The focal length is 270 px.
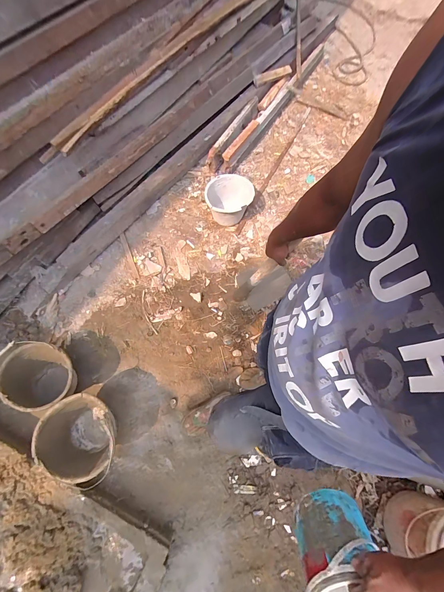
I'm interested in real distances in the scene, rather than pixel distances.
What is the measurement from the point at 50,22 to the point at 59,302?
1.300m

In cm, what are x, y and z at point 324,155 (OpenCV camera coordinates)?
(79.6, -109.8, 209.2)

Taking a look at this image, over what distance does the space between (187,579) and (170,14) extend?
3064 millimetres

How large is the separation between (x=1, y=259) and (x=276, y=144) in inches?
76.92

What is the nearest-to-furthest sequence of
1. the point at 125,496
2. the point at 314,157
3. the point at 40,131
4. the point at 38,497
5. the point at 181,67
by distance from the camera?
the point at 38,497, the point at 125,496, the point at 40,131, the point at 181,67, the point at 314,157

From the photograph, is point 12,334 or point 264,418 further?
point 12,334

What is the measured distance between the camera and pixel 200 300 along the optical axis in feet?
4.901

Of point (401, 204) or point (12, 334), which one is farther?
point (12, 334)

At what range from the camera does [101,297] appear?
145.4 cm

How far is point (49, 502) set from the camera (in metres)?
0.982

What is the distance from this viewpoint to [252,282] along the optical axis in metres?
0.971

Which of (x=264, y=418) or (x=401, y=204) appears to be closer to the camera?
(x=401, y=204)

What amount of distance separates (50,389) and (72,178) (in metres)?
1.046

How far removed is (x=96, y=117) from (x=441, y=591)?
72.31 inches

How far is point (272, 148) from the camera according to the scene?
2062 millimetres

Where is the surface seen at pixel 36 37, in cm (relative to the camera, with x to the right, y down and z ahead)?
(-83.0, -115.5, 119.8)

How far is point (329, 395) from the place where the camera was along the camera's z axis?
13.34 inches

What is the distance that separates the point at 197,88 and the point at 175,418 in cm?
220.8

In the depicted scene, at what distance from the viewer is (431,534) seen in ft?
2.806

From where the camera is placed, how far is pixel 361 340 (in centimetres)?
27.3

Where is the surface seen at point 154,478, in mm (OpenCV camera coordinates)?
(-288, 774, 1140)

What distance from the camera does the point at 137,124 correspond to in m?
1.645

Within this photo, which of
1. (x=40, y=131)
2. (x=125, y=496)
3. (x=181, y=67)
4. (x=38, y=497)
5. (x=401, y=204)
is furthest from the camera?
(x=181, y=67)
